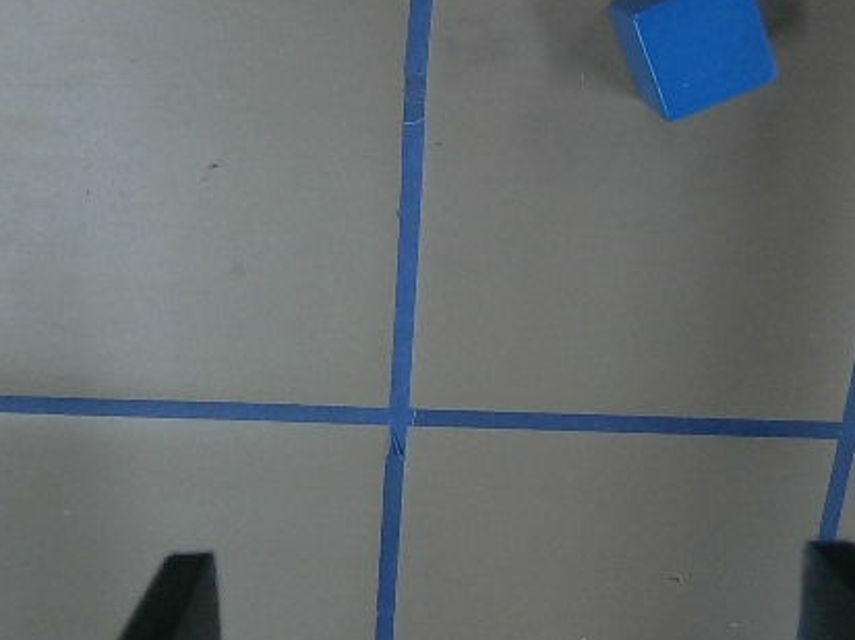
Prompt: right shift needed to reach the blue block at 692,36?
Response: Yep

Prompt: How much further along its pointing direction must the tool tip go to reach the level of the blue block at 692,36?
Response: 24.3 centimeters

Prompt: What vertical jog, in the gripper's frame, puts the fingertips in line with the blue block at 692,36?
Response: Up 10.7 centimeters

